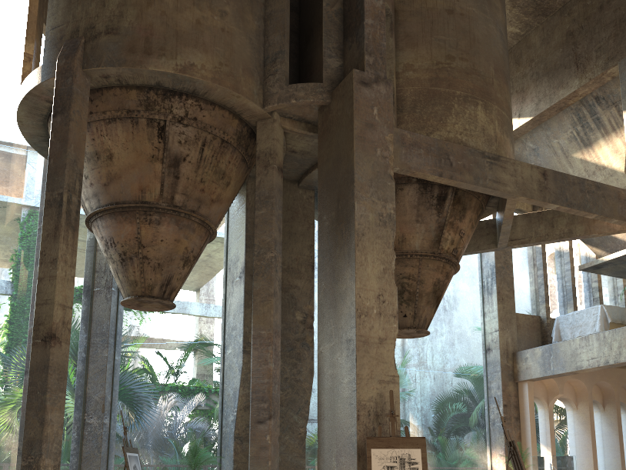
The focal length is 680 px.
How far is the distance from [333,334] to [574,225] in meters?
6.83

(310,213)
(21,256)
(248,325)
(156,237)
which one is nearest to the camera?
(156,237)

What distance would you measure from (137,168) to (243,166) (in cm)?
178

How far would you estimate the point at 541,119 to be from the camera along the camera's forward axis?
16.5 m

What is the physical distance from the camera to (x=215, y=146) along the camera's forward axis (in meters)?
10.3

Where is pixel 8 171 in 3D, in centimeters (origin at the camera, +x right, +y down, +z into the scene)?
(-2080, -425, 4781)

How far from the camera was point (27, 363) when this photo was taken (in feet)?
35.1

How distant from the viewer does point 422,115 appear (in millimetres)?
11442

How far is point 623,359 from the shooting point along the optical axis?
13.1 m

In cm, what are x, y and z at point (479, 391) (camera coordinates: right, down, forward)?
(1426, 1326, 5635)

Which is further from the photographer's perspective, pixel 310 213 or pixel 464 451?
pixel 464 451

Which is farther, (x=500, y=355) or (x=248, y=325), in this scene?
(x=500, y=355)

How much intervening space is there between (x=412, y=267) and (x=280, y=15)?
4.54 metres

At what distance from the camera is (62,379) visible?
26.4 ft

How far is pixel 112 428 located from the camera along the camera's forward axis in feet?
122

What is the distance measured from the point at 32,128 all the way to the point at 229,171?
3116mm

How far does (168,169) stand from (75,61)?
178cm

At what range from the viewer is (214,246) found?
51.4 meters

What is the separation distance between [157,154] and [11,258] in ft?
130

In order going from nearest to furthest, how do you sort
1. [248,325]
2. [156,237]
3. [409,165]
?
[156,237] < [409,165] < [248,325]

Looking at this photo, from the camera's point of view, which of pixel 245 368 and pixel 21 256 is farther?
pixel 21 256

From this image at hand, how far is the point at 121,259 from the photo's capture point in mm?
10046

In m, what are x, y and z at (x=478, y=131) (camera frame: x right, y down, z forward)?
(2.77, -1.70, 11.64)
